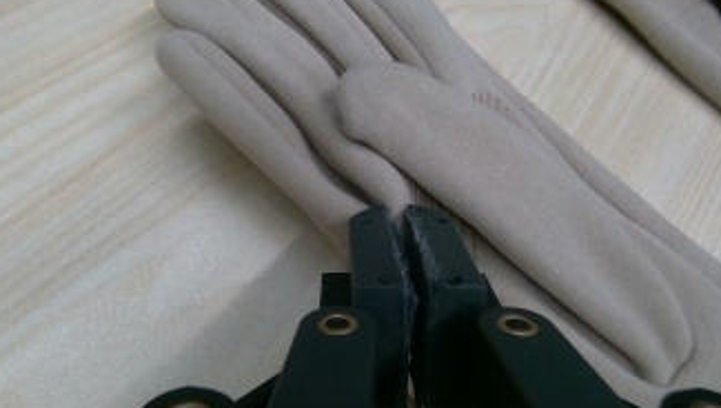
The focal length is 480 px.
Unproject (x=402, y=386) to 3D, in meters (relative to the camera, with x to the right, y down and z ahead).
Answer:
(0.007, 0.031, 0.079)

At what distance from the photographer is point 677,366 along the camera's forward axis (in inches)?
3.90

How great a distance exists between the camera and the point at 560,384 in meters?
0.058

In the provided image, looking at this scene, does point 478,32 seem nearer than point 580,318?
No

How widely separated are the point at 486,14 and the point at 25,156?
15.1 centimetres

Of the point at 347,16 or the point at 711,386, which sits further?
the point at 347,16

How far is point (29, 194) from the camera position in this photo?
0.115 metres

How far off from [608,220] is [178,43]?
105 mm

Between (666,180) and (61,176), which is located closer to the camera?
(61,176)

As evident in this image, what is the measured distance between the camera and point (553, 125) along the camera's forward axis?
0.485 feet

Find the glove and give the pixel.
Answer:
(504,160)

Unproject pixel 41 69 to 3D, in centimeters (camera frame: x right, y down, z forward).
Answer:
(-8.8, -3.7, 13.0)

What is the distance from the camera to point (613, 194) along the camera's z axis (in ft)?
0.433

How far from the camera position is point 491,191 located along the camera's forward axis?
104mm

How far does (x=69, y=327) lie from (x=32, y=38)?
85mm

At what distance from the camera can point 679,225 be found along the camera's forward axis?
0.146 meters

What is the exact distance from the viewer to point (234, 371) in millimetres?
106

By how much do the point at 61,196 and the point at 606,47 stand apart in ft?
0.598
